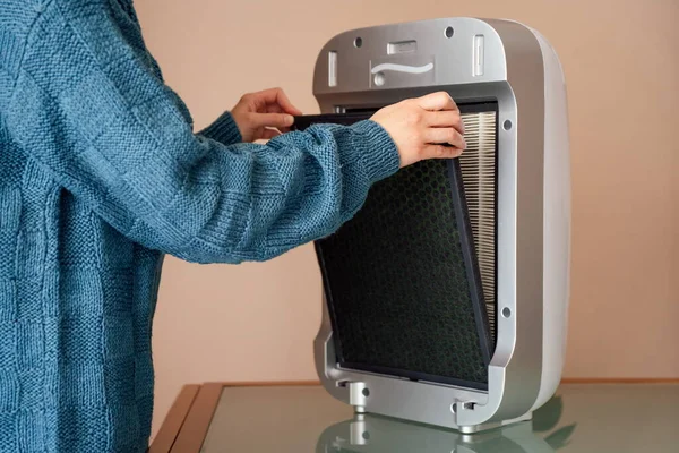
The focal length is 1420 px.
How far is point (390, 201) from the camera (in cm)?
187.1
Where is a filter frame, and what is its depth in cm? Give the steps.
Location: (465, 251)
Edge pixels: (377, 109), (438, 383)
Size in pixels = √((438 - 377)² + (383 - 109)²) = 281 px
Actual size ≈ 35.8 cm
Depth = focal length · actual size / size in pixels = 1420 · 35.8 / 281 = 180.9 cm
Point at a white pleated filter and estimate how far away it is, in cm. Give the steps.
Location: (482, 196)
Edge pixels: (475, 114), (493, 339)
Size in pixels = √((493 - 475)² + (339 - 114)²) = 226 px
Actual size ≈ 29.0 cm
Depth = focal length · actual size / size in pixels = 1420 · 29.0 / 226 = 182.2 cm
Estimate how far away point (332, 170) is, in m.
1.613
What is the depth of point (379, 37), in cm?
189.8
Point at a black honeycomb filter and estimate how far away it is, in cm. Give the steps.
Location: (418, 266)
Edge pixels: (402, 375), (461, 105)
Size in pixels = √((461 - 402)² + (375 - 105)²) = 276 px
Actual size ≈ 36.6 cm
Depth = focal length · actual size / size in pixels = 1420 · 36.6 / 276 = 188.3 cm
